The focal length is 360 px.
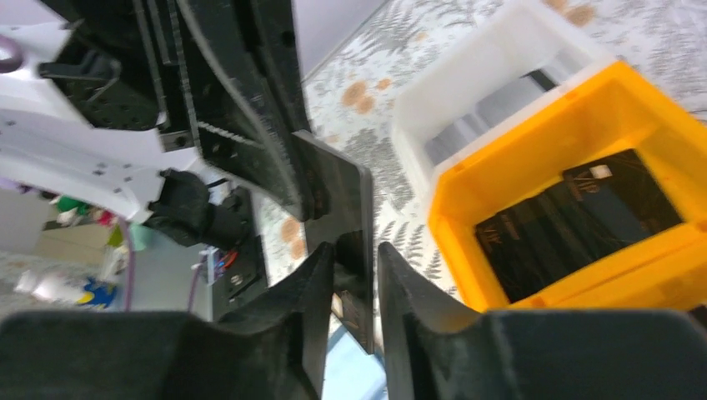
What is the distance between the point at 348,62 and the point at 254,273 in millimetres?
361

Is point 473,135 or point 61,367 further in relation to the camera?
point 473,135

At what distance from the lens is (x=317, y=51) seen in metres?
0.679

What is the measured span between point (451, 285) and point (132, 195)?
38.1cm

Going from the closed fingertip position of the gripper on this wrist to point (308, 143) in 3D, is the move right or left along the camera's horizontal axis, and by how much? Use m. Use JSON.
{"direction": "left", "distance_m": 0.018}

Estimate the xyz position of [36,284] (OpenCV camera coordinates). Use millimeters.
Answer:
(-624, 157, 693)

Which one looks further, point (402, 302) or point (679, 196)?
point (679, 196)

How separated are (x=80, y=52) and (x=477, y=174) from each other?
0.986ft

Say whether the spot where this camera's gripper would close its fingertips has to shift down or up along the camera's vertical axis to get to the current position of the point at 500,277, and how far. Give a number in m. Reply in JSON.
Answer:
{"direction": "down", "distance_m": 0.041}

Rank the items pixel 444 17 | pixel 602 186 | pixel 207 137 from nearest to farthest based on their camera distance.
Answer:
1. pixel 207 137
2. pixel 602 186
3. pixel 444 17

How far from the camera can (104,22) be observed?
0.740 feet

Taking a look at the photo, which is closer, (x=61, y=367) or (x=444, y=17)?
(x=61, y=367)

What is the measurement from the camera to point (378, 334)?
34.8 cm

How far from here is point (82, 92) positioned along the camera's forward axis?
0.255 meters

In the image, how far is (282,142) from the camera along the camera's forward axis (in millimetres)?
149

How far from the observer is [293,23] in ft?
0.548

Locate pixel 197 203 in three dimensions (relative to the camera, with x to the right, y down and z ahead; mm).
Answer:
(-215, 0, 483)

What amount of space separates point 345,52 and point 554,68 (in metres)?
0.352

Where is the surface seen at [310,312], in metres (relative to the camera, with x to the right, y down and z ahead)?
(-0.012, 0.028, 0.092)

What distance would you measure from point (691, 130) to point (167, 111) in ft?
0.915

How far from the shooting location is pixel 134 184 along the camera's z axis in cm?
43.8

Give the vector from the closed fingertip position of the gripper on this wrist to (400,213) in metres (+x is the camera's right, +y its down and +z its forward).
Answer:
(0.049, -0.008, 0.247)

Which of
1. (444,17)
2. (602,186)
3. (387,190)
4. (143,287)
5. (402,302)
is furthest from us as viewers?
(143,287)

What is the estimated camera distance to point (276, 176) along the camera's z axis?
15.9cm

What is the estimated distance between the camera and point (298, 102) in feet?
0.522

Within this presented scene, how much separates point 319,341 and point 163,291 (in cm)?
66.3

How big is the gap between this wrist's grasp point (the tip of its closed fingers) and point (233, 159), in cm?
8.6
